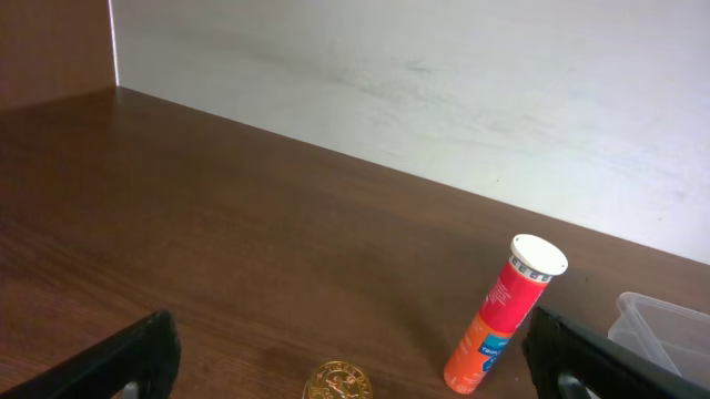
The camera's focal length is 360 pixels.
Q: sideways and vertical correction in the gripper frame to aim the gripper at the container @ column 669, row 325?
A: 241 millimetres to the right, 135 millimetres down
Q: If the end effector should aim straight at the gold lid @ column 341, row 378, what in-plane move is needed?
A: 10 millimetres to the left, 147 millimetres down
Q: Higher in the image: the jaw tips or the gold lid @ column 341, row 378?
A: the jaw tips
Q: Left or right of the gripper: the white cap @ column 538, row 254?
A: right
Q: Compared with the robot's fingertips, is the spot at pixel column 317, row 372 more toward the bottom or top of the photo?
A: bottom
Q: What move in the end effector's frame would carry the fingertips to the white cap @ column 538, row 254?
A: 109 millimetres to the right, 51 millimetres down, 107 millimetres forward
